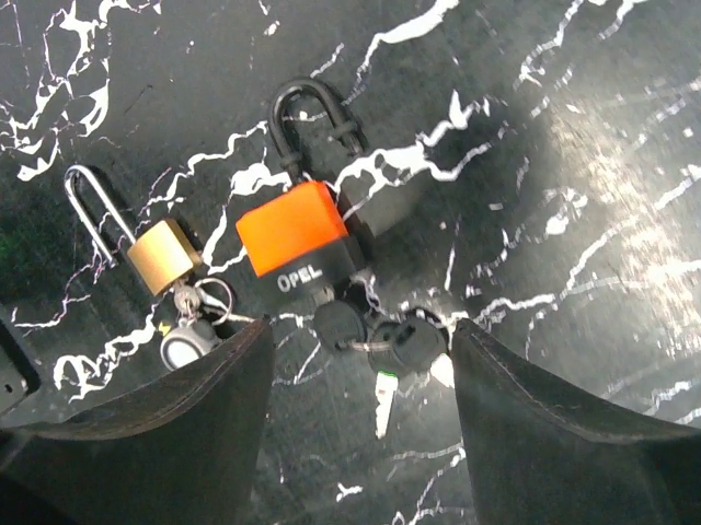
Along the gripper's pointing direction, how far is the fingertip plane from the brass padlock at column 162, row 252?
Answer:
68 mm
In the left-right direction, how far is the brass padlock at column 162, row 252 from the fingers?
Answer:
94 mm left
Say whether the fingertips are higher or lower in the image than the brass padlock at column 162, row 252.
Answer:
lower
